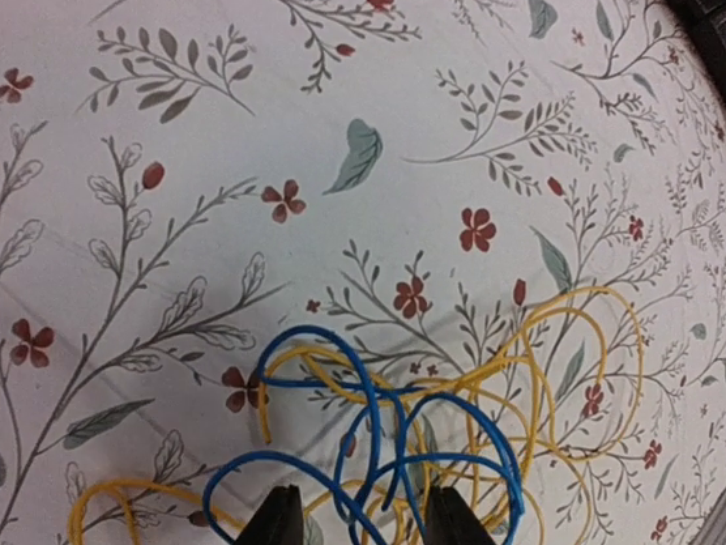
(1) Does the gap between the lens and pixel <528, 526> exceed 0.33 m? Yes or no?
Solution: No
